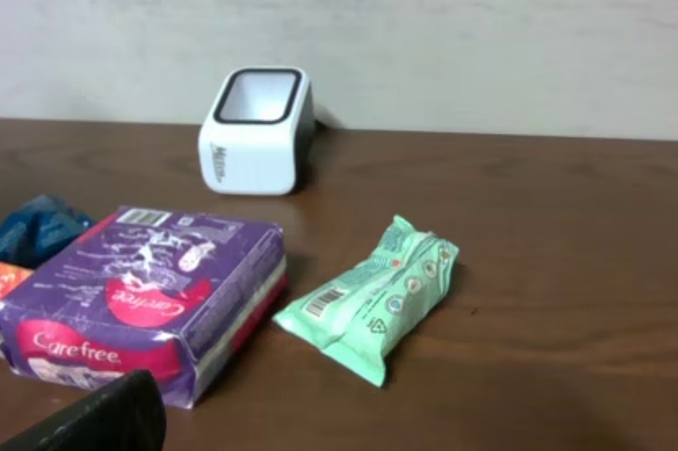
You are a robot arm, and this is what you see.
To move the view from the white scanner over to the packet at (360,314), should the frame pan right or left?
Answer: right
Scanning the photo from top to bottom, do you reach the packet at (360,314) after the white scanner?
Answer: yes
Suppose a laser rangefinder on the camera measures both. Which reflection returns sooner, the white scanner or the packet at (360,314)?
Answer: the packet
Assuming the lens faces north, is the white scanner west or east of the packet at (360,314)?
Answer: west
